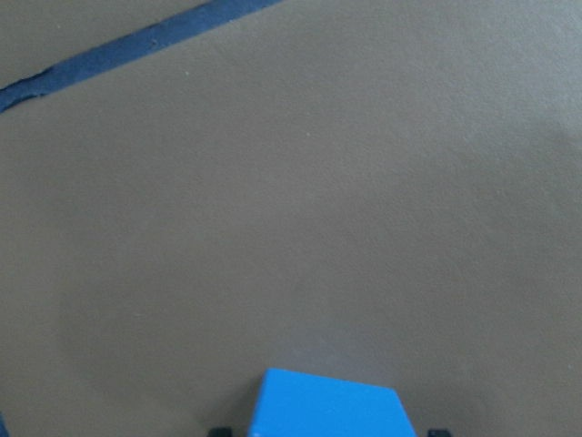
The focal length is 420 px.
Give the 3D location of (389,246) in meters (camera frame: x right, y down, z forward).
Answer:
(0.037, 0.011, 0.160)

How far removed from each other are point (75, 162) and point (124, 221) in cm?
3.0

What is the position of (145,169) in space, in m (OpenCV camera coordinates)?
(-0.057, -0.018, 0.163)

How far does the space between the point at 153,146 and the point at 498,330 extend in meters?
0.150

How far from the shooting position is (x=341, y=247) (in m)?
0.161

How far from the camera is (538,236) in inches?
6.24

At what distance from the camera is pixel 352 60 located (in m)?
0.159

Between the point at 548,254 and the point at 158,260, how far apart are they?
5.87 inches

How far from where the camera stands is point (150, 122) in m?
0.163

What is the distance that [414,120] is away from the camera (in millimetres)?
159

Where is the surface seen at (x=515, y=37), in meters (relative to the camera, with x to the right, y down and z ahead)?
(0.083, -0.067, 0.157)

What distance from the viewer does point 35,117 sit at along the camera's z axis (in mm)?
164

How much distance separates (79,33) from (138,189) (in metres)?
0.065

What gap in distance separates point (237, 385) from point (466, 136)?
130mm

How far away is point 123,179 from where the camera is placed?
16.4 cm

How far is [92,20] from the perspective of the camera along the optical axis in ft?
0.533

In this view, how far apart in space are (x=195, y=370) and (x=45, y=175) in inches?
3.79

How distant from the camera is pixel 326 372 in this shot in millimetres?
163
